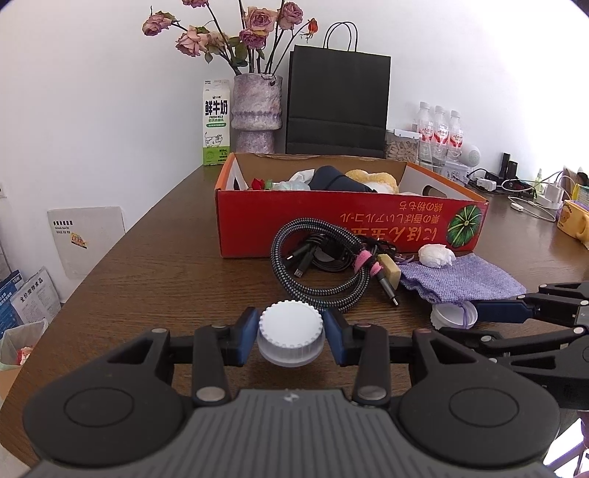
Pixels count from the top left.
(1) Report the point-to-point distance between pixel column 348, row 331 and the white ribbed screw cap at column 291, row 336. In centimeters, please.
Solution: 3.6 cm
(2) Answer this for the image: the white ribbed screw cap at column 291, row 336 closer to the camera than the brown wooden table at column 155, row 272?
Solution: Yes.
(3) Would you say pixel column 348, row 331 is behind pixel column 501, row 306, depth-wise, from the camera's view?
Solution: No.
(4) Tell me the distance from the viewpoint to pixel column 329, row 264. In centimeters, please.
Solution: 26.3 cm.
